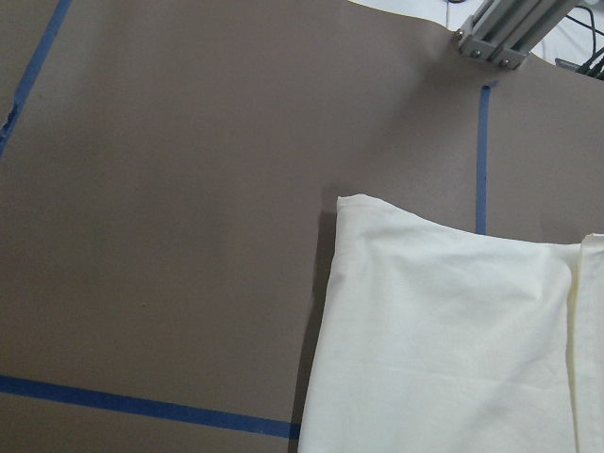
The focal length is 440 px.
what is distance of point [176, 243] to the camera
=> Roughly 33.4 cm
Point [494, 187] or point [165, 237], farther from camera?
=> Point [494, 187]
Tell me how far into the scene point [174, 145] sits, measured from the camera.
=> Roughly 35.8 cm
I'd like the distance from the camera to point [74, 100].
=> Roughly 35.3 cm
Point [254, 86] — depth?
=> Roughly 39.2 cm
